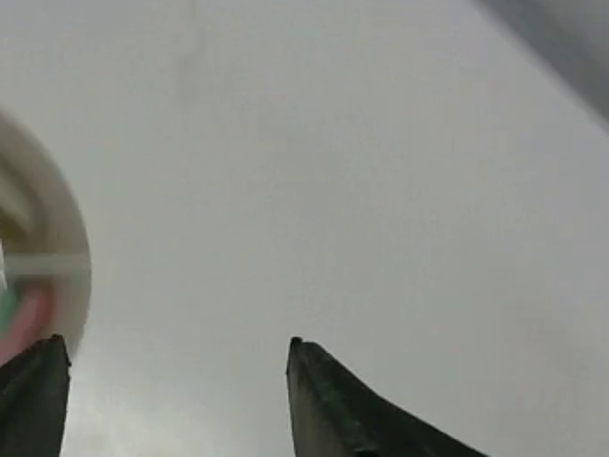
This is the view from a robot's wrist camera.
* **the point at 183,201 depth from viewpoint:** 0.400 meters
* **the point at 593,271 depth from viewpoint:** 0.640 meters
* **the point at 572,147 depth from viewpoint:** 0.648 meters
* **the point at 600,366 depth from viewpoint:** 0.624 meters
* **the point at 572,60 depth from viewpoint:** 0.703 meters
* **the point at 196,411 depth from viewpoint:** 0.384 meters
